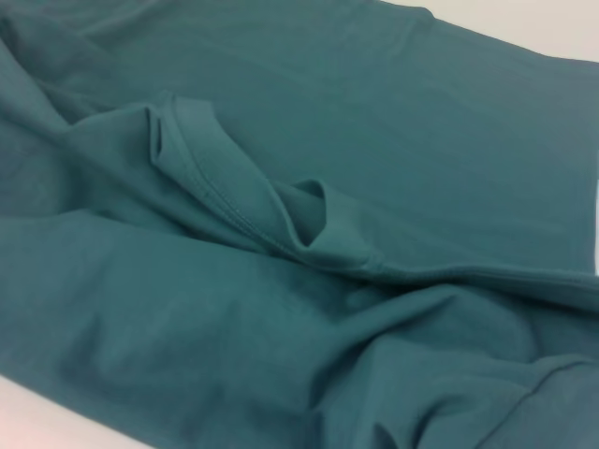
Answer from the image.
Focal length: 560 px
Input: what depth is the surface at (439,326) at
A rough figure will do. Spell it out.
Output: Two hundred seventy-six millimetres.
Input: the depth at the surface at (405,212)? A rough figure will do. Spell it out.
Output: Three hundred thirty-six millimetres.
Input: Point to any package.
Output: Not visible.
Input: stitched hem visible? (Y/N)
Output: Y.
